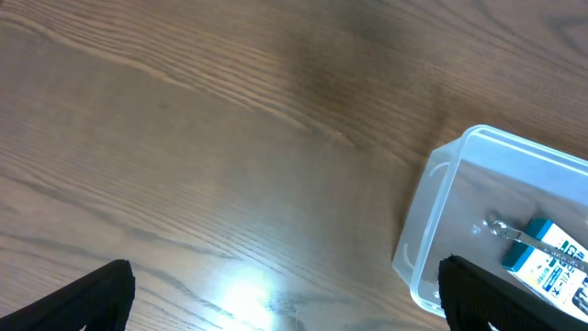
left or right for the slim metal wrench @ 501,229

Right.

The slim metal wrench @ 501,229 — how far ahead of the fingertips along the approach axis? Roughly is fine.

229 mm.

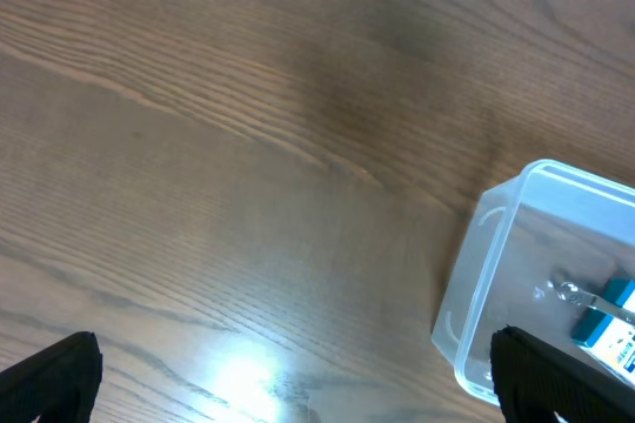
left or right for the slim metal wrench @ 570,293

Right.

The slim metal wrench @ 570,293 — how far ahead of the fingertips along the approach axis? Roughly is fine.

229 mm.

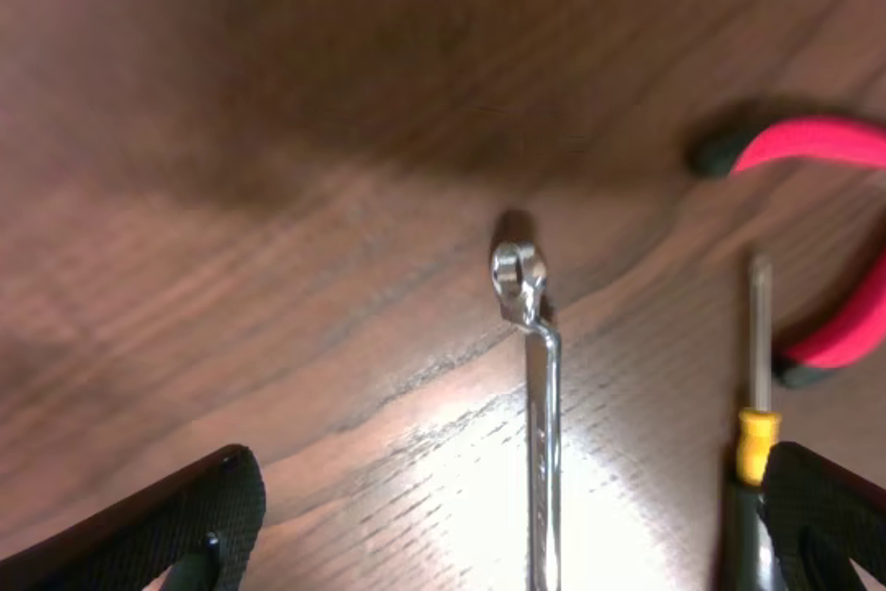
left or right for the screwdriver @ 745,558

Right.

The screwdriver @ 745,558 — how far ahead of the fingertips along the approach axis? Roughly is fine.

59 mm.

